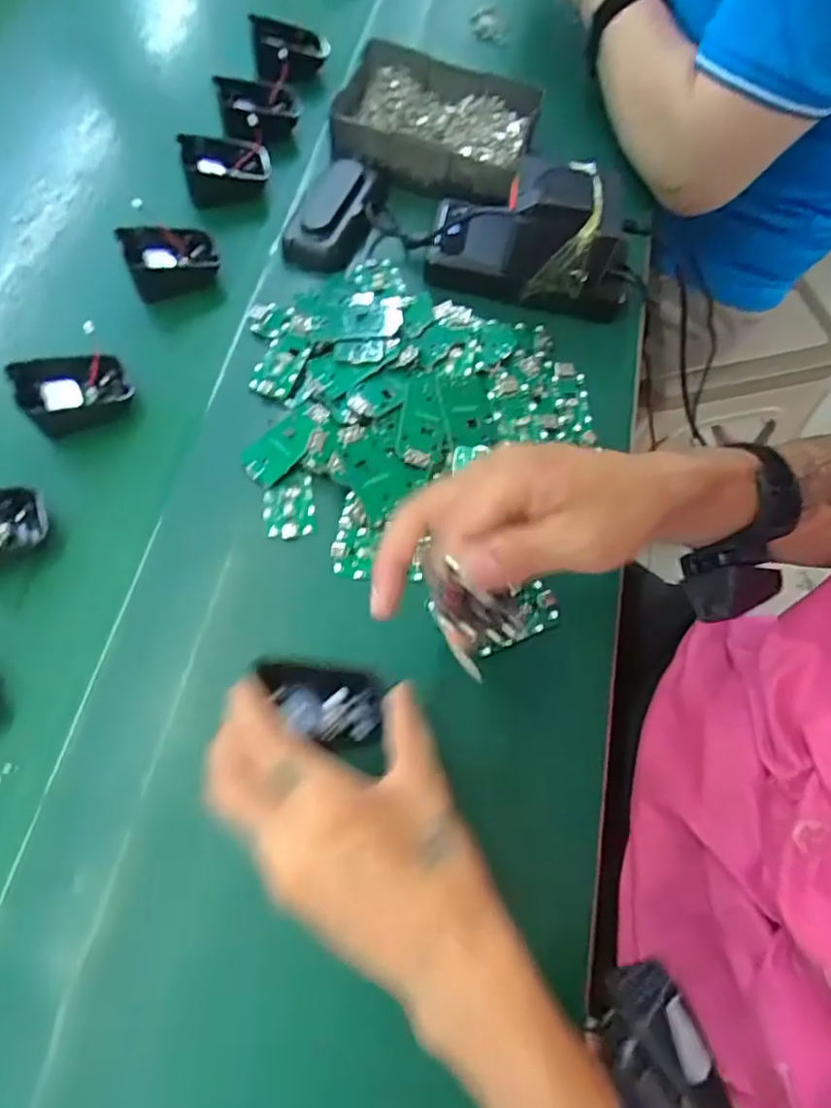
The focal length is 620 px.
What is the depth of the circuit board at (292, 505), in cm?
40.0
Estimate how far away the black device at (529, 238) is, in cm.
46.1
